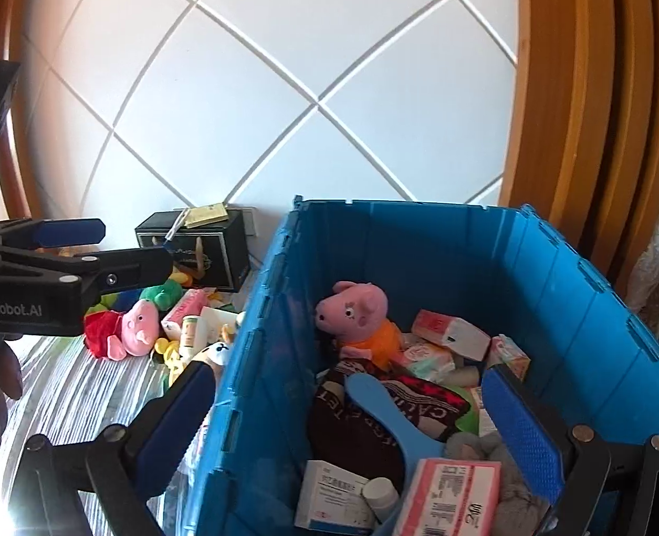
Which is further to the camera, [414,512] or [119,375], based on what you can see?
[119,375]

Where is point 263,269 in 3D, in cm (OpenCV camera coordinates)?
(-7.0, 0.1, 34.2)

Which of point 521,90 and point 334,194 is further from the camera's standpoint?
point 334,194

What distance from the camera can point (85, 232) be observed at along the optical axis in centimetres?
18.4

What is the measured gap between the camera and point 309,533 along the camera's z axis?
0.254 m

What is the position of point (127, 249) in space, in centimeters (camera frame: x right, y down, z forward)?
(-9.2, -0.9, 12.6)

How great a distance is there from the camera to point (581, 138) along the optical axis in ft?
1.544

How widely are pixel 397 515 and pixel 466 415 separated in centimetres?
16.8

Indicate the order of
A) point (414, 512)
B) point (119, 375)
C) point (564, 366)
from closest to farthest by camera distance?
point (414, 512), point (564, 366), point (119, 375)

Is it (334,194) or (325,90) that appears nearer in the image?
(325,90)

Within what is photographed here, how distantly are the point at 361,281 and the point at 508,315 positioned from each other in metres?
0.271

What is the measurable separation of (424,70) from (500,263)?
0.441 meters

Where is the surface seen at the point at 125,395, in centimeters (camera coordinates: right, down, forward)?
(-40.7, 24.8, 51.1)

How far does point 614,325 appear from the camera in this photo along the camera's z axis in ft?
0.833

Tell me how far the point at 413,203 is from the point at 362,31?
1.362 feet

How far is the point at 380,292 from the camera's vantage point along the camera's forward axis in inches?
19.62

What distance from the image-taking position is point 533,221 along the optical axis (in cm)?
44.8

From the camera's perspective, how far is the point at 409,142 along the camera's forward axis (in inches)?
26.91

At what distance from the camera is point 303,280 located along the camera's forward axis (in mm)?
420

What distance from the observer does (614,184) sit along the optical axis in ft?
1.651

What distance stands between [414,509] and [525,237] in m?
0.441

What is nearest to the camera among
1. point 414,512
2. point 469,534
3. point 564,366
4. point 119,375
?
point 469,534

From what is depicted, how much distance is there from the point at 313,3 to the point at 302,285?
60.9cm
